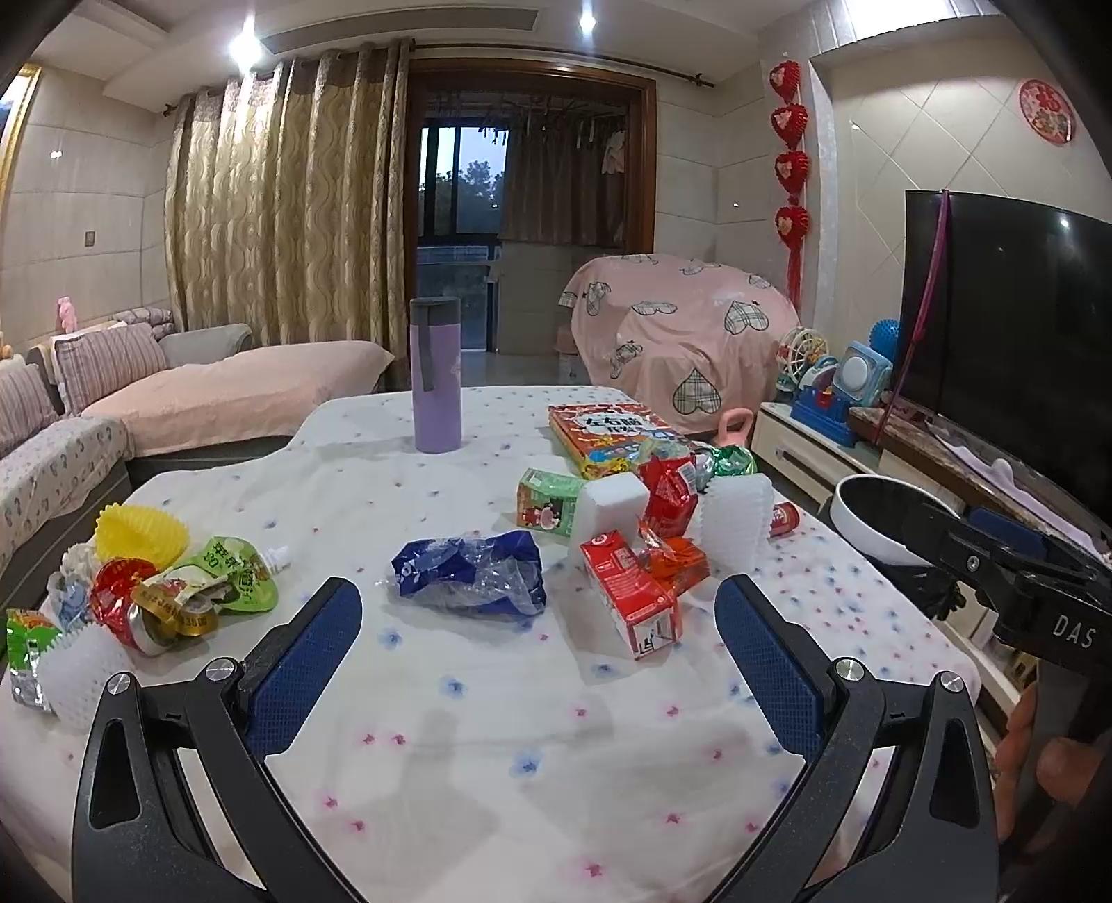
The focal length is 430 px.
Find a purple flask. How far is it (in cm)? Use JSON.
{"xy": [436, 376], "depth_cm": 50.7}
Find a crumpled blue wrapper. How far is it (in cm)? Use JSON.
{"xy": [470, 574], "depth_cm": 28.3}
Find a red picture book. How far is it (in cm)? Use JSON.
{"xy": [602, 428], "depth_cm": 58.1}
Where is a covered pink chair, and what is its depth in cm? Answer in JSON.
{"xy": [682, 327], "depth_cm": 172.0}
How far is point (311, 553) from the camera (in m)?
0.34
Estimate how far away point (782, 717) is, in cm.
6.5
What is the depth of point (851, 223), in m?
1.24
